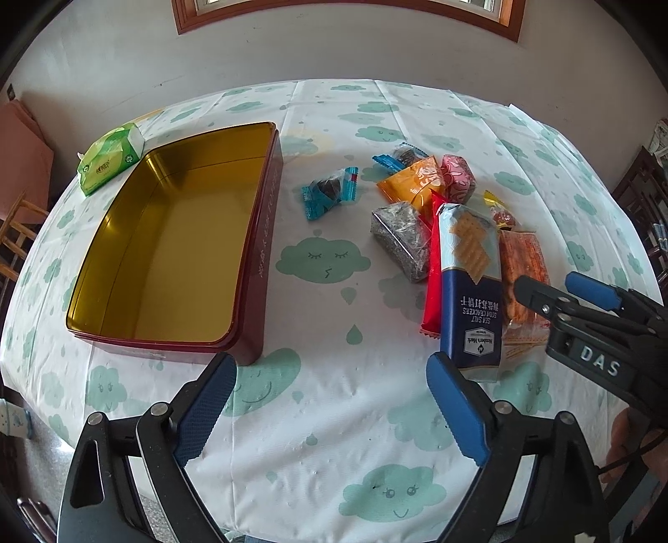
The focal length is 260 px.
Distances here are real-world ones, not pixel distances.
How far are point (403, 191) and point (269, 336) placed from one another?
0.172 meters

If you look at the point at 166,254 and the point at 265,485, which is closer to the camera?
the point at 265,485

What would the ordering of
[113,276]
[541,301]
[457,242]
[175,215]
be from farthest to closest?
[175,215] > [113,276] > [457,242] > [541,301]

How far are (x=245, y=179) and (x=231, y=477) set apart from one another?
0.923ft

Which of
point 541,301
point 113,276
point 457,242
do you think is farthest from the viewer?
point 113,276

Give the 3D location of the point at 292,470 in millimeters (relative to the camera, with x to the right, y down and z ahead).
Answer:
(-25, 119, 132)

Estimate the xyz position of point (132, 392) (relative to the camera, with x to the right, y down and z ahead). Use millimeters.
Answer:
(-165, 89, 150)

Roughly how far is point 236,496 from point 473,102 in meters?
0.726

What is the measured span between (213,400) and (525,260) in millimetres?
217

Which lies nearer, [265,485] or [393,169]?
[265,485]

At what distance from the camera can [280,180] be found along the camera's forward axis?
25.1cm

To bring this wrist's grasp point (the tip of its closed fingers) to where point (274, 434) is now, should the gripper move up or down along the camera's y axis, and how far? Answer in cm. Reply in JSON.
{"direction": "down", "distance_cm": 6.3}

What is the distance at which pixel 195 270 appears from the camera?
20.4 cm

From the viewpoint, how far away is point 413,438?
141 millimetres

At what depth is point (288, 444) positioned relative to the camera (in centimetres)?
14.1

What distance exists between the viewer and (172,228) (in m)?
0.229

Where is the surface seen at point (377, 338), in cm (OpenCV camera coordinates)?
(3.1, 3.8, 17.5)

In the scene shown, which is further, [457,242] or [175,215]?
[175,215]

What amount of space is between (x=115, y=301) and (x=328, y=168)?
0.266 meters

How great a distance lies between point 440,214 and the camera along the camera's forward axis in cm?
16.0

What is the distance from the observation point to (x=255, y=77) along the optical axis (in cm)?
87.1

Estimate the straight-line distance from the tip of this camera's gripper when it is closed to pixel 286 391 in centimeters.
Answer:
5.4

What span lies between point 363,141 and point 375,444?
1.059 ft

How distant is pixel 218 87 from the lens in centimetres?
89.4

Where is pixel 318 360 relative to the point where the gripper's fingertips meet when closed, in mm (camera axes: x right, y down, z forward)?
(-9, 17, 38)

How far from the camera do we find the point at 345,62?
32.33 inches

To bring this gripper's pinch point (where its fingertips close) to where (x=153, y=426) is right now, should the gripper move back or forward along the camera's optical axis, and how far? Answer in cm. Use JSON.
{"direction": "back", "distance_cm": 7.3}
